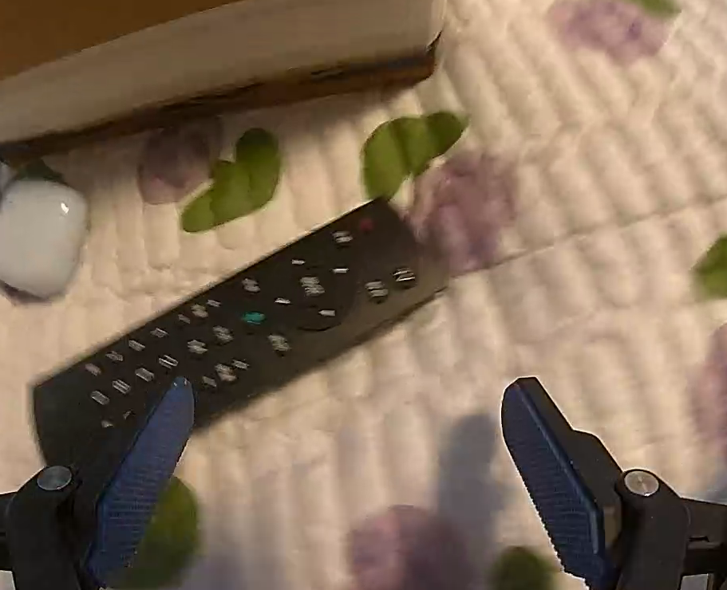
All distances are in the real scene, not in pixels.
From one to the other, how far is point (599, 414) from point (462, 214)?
7.6cm

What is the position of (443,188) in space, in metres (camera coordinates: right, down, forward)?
(0.027, -0.035, 0.161)

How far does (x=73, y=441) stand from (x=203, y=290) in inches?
2.74

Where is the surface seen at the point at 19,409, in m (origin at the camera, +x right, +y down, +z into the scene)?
(-0.139, 0.050, 0.162)

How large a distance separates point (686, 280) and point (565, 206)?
45 mm

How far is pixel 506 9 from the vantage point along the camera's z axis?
166mm

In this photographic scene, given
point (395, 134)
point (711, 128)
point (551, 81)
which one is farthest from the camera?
point (395, 134)

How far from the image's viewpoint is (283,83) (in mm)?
166

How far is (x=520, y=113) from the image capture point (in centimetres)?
15.4

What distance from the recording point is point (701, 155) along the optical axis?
0.12 metres

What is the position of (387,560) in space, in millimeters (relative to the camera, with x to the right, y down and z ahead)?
(7, 77, 128)

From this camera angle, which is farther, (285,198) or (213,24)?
(285,198)

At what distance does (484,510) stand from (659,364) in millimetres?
64

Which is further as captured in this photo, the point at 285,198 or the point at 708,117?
the point at 285,198

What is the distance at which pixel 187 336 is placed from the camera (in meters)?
0.15

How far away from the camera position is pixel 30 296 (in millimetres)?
178

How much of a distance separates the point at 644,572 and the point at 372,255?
11.8 cm

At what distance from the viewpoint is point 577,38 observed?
0.15 metres

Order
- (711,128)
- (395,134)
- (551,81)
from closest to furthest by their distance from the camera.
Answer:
(711,128) < (551,81) < (395,134)

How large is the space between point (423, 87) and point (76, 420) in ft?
0.56

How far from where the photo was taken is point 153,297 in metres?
0.17

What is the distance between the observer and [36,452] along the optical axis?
154mm

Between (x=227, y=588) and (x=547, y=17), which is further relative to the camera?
(x=547, y=17)
